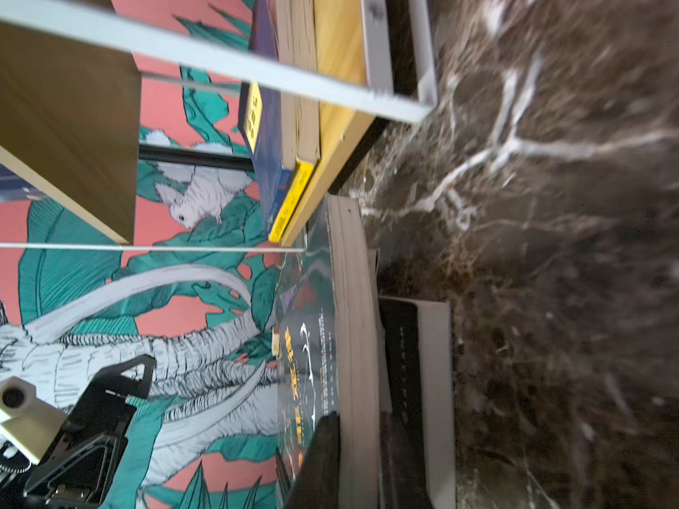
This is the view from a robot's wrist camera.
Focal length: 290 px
From where the camera stands, is the point at x=574, y=197 or the point at x=218, y=27 closer? the point at x=574, y=197
Is the point at x=414, y=290 located more distant from the camera compared to the point at x=634, y=66? yep
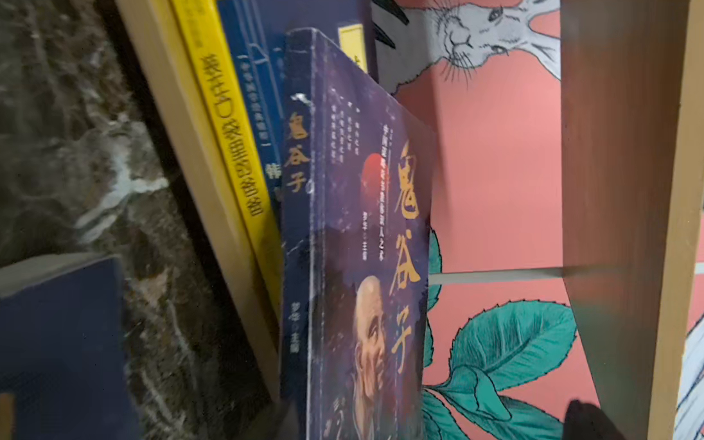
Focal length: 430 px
From where the camera stands, is the point at x=176, y=426 or the point at x=442, y=274 closer? the point at x=176, y=426
Is the point at x=238, y=24 located more distant from the camera compared to the point at x=223, y=178? nope
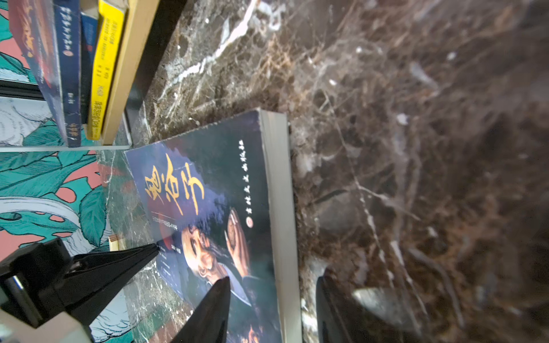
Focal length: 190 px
From where the camera stands, is the point at x=71, y=21 or the point at x=313, y=96 closer? the point at x=313, y=96
Is the point at x=385, y=83 located more distant from the camera compared to the point at x=298, y=145? nope
